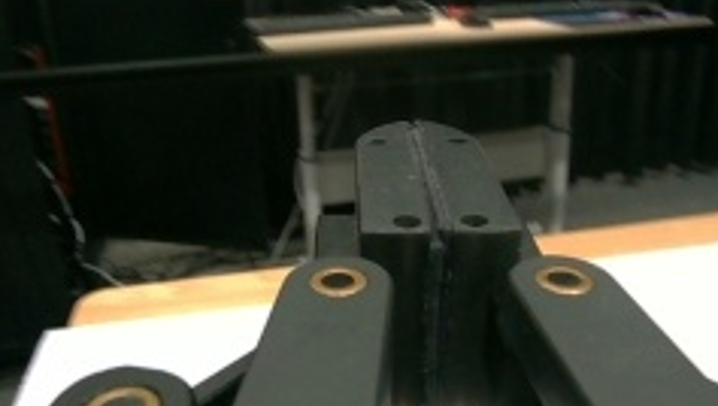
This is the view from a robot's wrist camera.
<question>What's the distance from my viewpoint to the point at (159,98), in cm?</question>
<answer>206.0 cm.</answer>
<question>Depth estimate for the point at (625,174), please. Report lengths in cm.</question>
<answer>276.7 cm.</answer>
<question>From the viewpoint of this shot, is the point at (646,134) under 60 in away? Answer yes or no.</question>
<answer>No.</answer>
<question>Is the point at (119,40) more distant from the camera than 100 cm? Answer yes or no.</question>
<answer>Yes.</answer>
